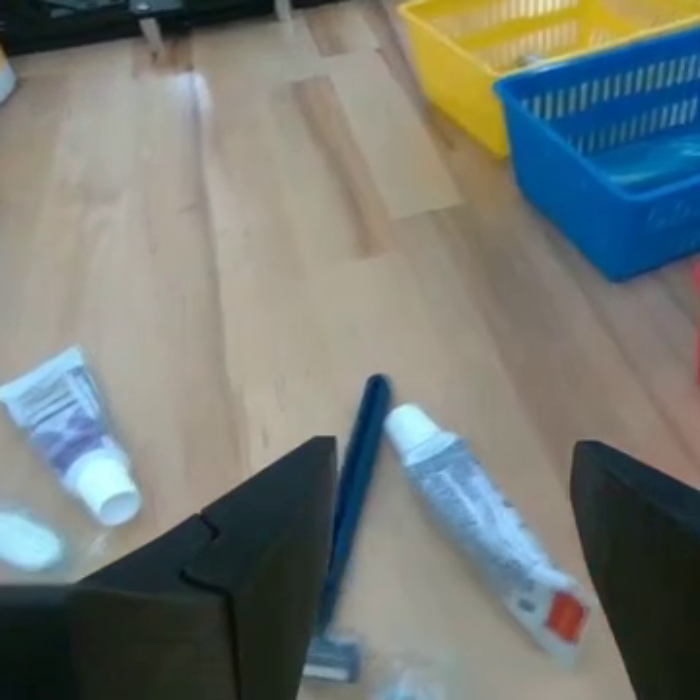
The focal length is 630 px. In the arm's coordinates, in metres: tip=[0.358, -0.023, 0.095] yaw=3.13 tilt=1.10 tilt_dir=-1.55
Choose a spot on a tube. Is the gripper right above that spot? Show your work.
Tube: at (549, 603)
Where the gripper would land: (468, 660)
Gap right in the image ≈ 0.024 m
Gap up in the image ≈ 0.008 m
Image right, in the arm's axes = (cos(yaw), sin(yaw)) = (cos(3.13), sin(3.13)) = (-1.000, 0.012)
Image up, in the arm's axes = (-sin(yaw), cos(yaw)) = (-0.012, -1.000)
Move = gap right × image right + gap up × image up = 0.024 × (-1.000, 0.012) + 0.008 × (-0.012, -1.000) = (-0.024, -0.008) m
New position = tip + move = (0.358, -0.023) + (-0.024, -0.008) = (0.334, -0.031) m
Length of the move = √((-0.024)² + (-0.008)²) = 0.025 m
Lined up (within 0.02 m)? 0.025 ≥ 0.02, so no
